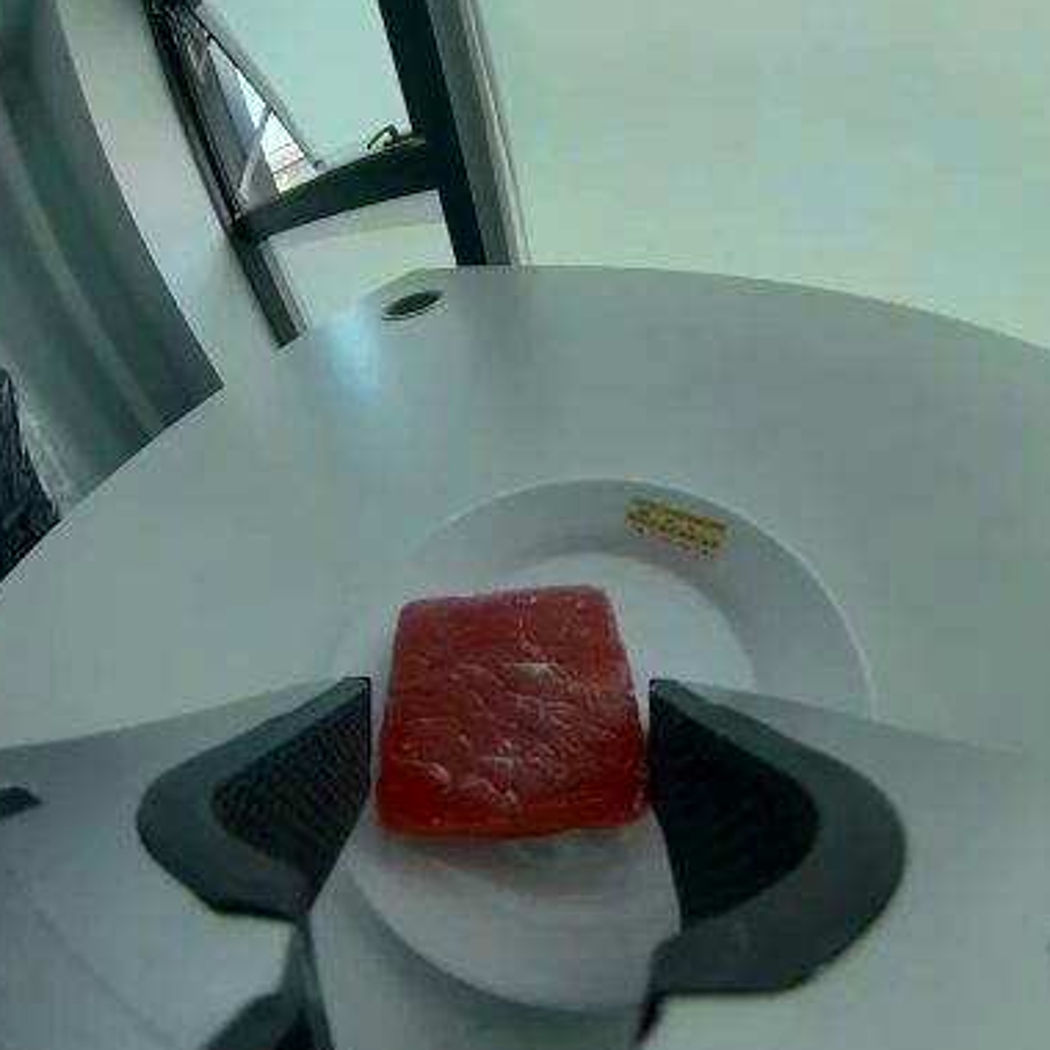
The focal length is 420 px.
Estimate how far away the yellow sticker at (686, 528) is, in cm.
14.7
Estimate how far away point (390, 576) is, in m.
0.150
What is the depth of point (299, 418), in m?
0.281
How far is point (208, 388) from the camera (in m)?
1.365
